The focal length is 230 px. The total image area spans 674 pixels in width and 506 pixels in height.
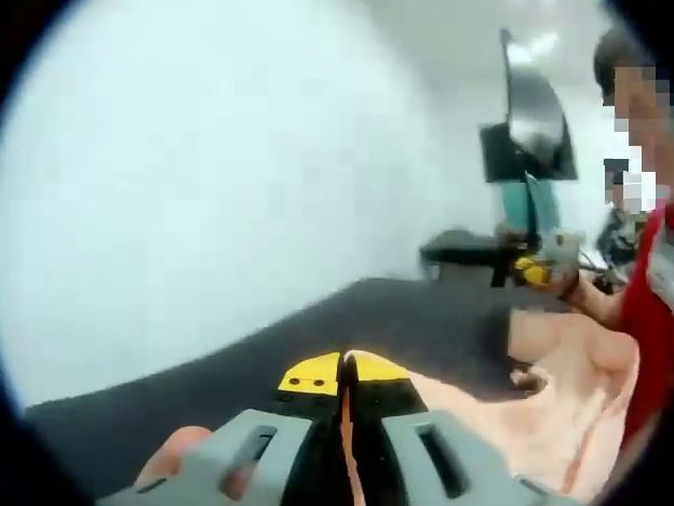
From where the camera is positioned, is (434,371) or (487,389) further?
(434,371)

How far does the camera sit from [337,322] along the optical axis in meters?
0.499

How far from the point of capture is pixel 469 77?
146.9 centimetres

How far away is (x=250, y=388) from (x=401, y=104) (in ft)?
4.527

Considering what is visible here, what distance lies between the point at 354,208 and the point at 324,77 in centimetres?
47.5

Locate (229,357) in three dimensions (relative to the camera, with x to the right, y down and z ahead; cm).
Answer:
(-20.5, 19.7, 36.8)

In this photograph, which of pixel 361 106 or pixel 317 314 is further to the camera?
pixel 361 106

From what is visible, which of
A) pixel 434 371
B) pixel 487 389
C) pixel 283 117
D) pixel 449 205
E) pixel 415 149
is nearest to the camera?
pixel 487 389

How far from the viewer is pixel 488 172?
1.045m

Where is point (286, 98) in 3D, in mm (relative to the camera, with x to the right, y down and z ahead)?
(-136, -409, 498)

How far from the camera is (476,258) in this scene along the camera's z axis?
122.9 cm

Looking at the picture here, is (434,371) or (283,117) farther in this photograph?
(283,117)

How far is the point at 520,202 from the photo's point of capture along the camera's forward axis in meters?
0.893

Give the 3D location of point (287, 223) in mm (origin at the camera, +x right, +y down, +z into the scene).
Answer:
(-119, -72, 542)

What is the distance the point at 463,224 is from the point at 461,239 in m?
0.583

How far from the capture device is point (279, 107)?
0.483 m

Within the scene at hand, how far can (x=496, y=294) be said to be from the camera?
0.514 m

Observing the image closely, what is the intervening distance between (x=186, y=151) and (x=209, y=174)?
0.068m

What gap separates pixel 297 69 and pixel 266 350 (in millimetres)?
735

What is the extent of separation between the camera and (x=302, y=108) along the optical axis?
546 mm

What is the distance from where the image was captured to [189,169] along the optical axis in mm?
339

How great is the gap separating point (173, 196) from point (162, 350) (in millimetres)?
282

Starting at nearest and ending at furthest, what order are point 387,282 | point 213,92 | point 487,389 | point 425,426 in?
point 425,426
point 487,389
point 213,92
point 387,282
